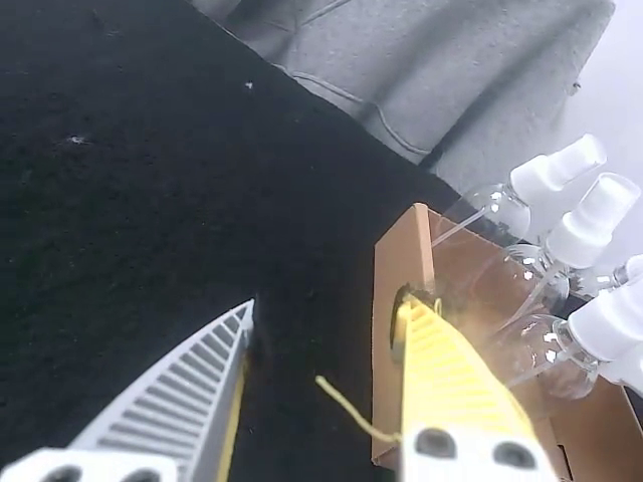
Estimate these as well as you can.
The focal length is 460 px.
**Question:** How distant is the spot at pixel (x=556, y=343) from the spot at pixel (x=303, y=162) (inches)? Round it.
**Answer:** 9 in.

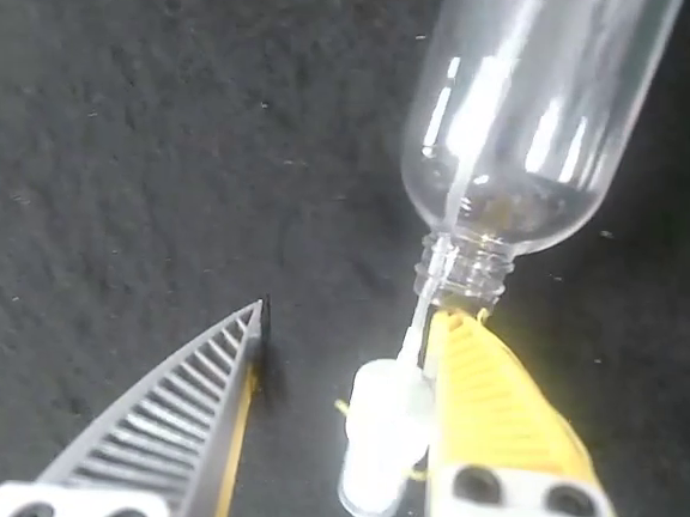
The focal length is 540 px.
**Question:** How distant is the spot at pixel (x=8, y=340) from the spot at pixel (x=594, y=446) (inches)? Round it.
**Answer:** 11 in.

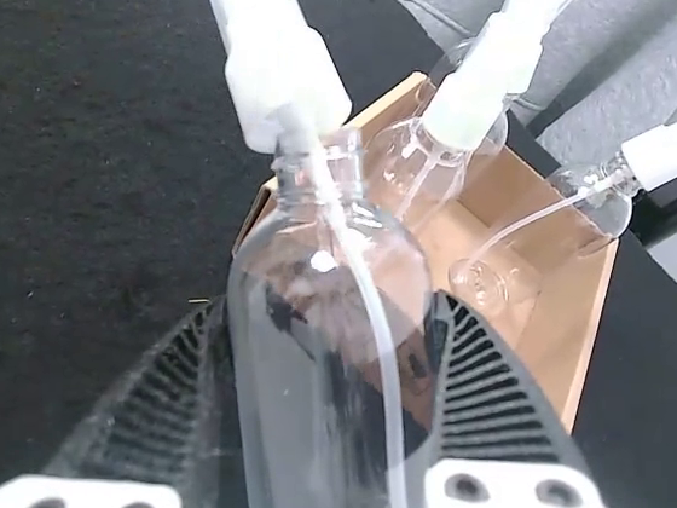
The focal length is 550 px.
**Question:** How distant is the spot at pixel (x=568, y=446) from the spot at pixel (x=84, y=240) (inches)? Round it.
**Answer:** 8 in.

